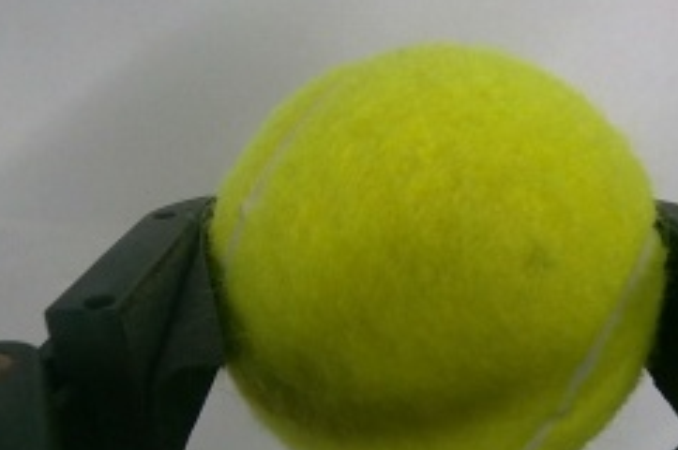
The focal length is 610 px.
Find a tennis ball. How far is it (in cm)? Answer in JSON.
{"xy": [440, 254], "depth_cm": 6.1}
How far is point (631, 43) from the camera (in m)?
0.17
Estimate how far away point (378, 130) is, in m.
0.06
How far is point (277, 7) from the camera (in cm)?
14.9
